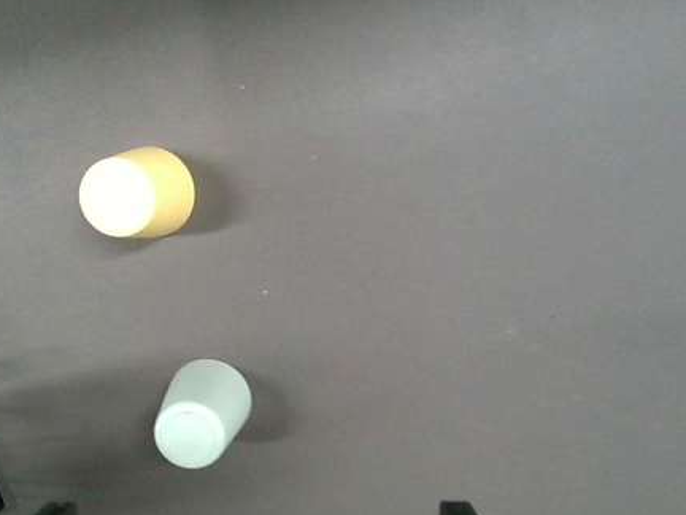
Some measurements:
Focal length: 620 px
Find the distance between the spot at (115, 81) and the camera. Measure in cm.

~50.2 cm

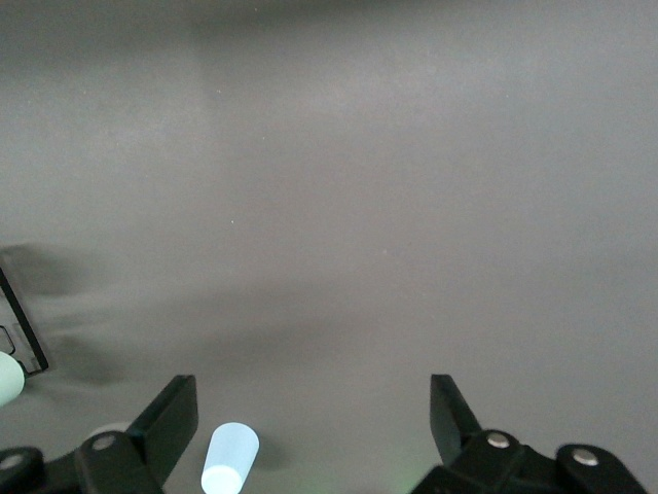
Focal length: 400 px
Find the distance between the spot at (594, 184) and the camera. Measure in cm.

~54.8 cm

